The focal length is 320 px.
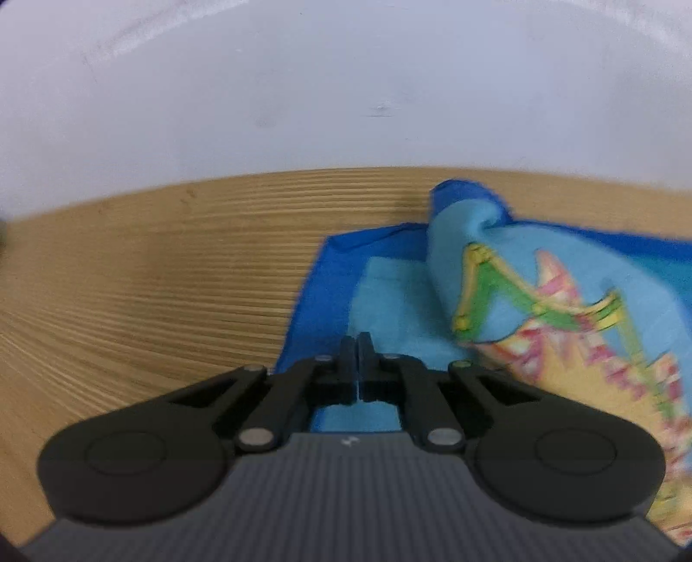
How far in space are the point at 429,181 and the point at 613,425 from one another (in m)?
0.256

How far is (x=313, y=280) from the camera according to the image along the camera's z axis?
0.213 meters

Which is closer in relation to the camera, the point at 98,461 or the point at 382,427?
the point at 98,461

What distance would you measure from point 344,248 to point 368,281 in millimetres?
36

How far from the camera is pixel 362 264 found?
0.217 metres

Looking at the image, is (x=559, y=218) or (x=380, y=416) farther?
(x=559, y=218)

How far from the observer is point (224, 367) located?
179mm

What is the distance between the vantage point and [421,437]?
0.199 ft

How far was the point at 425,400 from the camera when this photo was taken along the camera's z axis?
0.247 ft

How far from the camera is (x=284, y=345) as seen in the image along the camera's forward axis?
0.184 m

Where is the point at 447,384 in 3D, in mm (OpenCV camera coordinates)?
(28, 26, 90)

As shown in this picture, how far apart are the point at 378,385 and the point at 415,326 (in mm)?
88

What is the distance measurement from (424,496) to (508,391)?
47mm

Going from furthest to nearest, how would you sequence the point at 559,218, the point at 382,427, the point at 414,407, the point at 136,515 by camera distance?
the point at 559,218 → the point at 382,427 → the point at 414,407 → the point at 136,515

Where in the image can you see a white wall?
(346, 87)

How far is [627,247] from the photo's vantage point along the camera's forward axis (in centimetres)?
19.6

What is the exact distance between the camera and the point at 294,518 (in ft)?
0.133

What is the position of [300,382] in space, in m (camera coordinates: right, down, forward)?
(-0.015, 0.024, 0.088)
